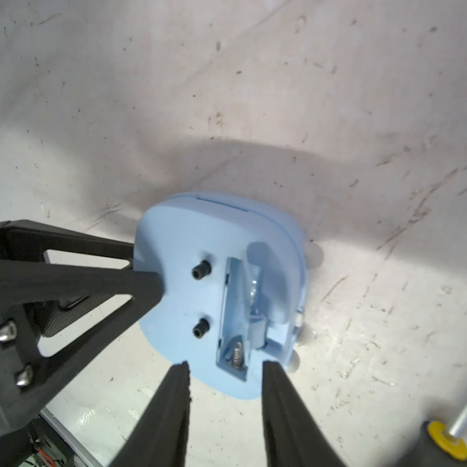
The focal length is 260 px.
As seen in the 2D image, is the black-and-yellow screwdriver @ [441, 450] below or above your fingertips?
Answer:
below
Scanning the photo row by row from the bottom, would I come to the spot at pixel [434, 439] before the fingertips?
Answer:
yes
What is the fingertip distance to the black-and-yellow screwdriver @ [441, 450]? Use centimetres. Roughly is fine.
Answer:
10 centimetres
